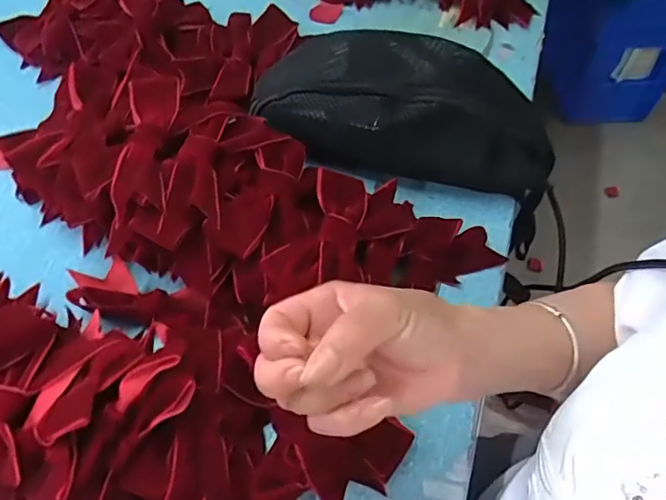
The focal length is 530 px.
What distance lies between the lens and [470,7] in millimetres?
606

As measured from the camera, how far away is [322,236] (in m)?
0.381

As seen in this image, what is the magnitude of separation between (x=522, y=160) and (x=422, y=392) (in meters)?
0.268

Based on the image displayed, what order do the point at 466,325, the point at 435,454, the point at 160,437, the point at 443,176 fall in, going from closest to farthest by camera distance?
1. the point at 466,325
2. the point at 160,437
3. the point at 435,454
4. the point at 443,176

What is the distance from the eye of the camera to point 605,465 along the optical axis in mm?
228

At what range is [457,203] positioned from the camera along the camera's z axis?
479 mm

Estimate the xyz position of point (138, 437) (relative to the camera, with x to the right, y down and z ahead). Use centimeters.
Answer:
(-11.6, 11.2, 31.6)

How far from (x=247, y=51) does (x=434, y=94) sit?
0.757 ft

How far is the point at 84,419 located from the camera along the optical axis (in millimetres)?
297

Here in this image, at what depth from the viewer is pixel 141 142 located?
40.8cm

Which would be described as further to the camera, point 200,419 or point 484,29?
point 484,29

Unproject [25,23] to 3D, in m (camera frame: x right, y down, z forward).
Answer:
(-0.344, -0.254, 0.594)

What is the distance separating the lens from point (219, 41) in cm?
57.9

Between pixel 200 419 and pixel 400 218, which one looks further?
pixel 400 218

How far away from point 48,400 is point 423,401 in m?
0.230

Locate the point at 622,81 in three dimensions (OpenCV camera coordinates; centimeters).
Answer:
(70.5, -41.0, 127.1)

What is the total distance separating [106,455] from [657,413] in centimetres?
28.8

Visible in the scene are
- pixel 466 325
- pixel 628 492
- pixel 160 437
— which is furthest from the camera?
pixel 160 437

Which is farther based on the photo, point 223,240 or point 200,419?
point 223,240

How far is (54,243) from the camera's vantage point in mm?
453

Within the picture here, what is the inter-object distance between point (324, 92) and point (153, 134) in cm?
14.6

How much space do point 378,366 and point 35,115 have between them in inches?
17.43

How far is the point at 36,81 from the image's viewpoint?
558mm
